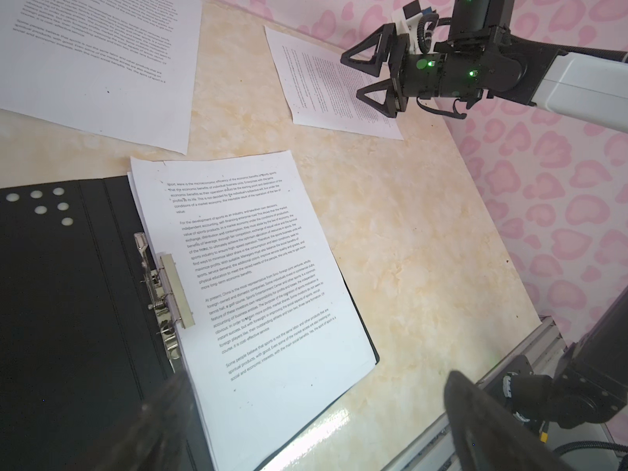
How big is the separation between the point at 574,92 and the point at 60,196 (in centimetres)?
54.1

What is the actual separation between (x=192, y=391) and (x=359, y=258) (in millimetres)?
266

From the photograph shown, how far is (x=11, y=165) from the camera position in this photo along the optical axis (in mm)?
240

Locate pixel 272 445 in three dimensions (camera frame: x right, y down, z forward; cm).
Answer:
(-4.1, 19.2, 25.8)

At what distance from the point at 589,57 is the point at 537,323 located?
1.799ft

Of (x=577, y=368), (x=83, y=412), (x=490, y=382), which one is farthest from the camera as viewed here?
(x=490, y=382)

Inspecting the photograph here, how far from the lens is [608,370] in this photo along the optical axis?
1.061ft

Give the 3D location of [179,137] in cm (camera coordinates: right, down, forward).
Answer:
(-16.9, -11.5, 33.1)

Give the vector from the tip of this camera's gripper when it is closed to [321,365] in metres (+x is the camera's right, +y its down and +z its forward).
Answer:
(0.009, 0.093, 0.218)

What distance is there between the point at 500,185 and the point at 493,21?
1.648 feet

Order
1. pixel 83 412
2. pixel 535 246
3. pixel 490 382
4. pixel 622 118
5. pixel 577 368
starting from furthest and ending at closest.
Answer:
pixel 535 246
pixel 490 382
pixel 577 368
pixel 622 118
pixel 83 412

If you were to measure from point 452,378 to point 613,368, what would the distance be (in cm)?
40.7

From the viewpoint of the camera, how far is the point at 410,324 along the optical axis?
1.352ft

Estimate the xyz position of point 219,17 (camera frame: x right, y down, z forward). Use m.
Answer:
(-0.161, -0.348, 0.450)

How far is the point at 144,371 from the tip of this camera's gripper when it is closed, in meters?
0.209

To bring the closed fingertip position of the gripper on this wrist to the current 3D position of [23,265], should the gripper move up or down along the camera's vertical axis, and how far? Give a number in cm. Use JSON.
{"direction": "up", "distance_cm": 2.8}

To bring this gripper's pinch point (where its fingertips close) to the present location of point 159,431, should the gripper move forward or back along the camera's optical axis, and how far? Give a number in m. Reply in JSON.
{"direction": "back", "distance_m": 0.019}

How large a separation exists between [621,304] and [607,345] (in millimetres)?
50

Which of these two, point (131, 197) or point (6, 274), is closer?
point (6, 274)

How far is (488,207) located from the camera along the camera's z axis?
755 mm

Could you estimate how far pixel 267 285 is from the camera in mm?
315

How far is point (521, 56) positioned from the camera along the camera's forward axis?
0.313 meters

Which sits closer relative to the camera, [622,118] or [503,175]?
[622,118]

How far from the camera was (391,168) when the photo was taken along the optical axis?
1.784 feet

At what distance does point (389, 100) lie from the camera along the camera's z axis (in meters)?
0.454

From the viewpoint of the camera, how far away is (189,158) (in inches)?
12.90
